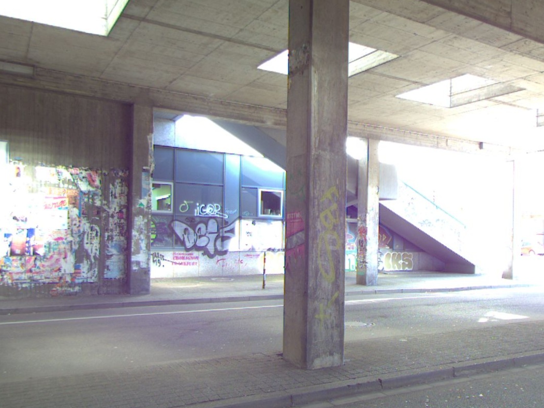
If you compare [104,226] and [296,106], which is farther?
[104,226]

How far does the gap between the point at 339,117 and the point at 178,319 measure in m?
4.95

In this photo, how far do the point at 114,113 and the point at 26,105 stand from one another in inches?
72.6

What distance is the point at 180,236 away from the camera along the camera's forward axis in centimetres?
1676

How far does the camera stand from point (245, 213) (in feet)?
58.6

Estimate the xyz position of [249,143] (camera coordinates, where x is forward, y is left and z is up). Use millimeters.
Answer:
(16316, 689, 1811)

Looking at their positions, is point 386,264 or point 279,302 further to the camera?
point 386,264

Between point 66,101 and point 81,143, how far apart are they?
932mm

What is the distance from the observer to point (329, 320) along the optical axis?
846cm

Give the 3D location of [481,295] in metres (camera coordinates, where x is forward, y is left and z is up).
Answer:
(12.53, -5.33, -2.24)

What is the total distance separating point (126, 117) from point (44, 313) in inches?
199

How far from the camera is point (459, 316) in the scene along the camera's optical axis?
8912 millimetres

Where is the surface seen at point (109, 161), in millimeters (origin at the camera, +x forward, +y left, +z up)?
(12522, 3838, 948)

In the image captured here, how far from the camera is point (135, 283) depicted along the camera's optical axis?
12.4m

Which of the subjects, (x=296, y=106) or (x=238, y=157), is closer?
(x=296, y=106)

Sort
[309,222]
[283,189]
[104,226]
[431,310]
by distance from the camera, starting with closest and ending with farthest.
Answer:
[309,222] → [283,189] → [431,310] → [104,226]

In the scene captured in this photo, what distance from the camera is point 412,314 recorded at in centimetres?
940

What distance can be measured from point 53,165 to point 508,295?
1134cm

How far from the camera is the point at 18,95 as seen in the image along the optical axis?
38.4 ft

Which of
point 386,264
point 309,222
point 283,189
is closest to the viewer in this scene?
point 309,222

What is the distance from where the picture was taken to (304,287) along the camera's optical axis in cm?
516

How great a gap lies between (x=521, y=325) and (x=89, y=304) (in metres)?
8.38

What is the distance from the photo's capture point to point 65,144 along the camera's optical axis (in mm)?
12085
